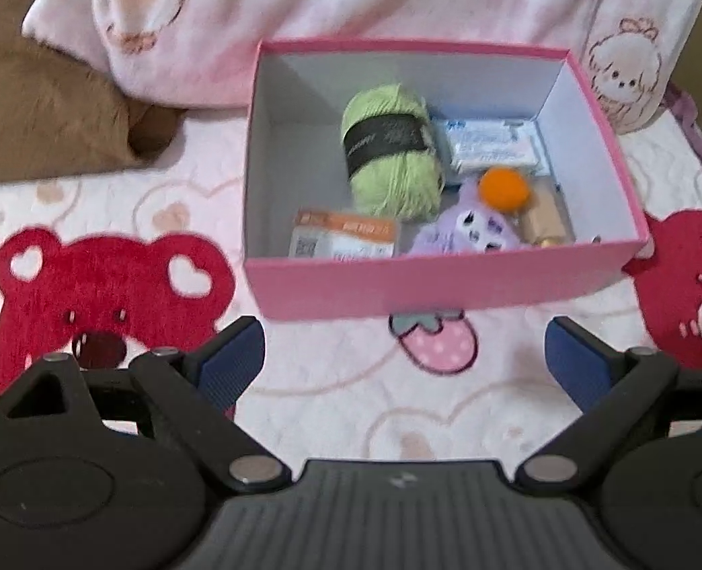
- closer to viewer pixel 299,31 vs pixel 227,370: pixel 227,370
- depth to pixel 317,381 (cm): 36.7
- which farther pixel 386,439 vs pixel 154,201: pixel 154,201
- depth to pixel 328,19 (cm): 37.7
